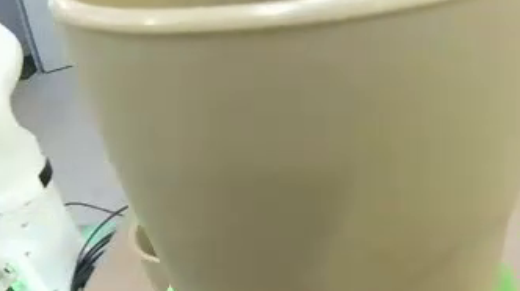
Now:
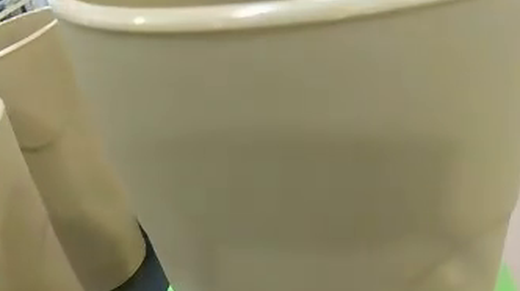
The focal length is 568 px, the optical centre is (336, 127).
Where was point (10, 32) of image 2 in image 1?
hidden
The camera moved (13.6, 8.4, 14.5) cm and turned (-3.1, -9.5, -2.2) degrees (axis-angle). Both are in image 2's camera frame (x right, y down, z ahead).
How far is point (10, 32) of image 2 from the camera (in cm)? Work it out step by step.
In image 1: hidden, so can't triangulate
Depth ≈ 28.9 cm
